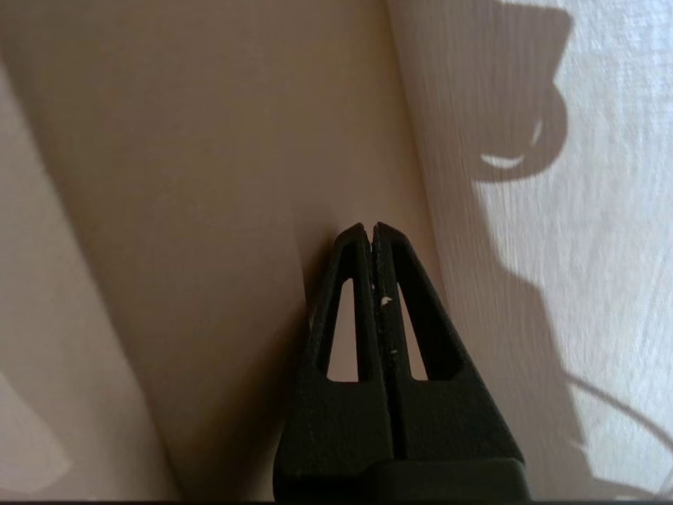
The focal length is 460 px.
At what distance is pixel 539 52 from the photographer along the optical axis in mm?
155

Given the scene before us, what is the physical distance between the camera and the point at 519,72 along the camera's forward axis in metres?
0.162

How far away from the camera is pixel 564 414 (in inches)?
12.00

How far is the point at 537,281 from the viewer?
23.3 centimetres

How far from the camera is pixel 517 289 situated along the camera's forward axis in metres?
0.242

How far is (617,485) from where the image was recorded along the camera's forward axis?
1.115 feet

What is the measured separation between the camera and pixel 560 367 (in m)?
0.275

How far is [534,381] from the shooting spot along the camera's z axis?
0.955 feet

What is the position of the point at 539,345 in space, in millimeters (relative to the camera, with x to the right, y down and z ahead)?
(119, 55, 267)

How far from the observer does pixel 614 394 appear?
278 millimetres
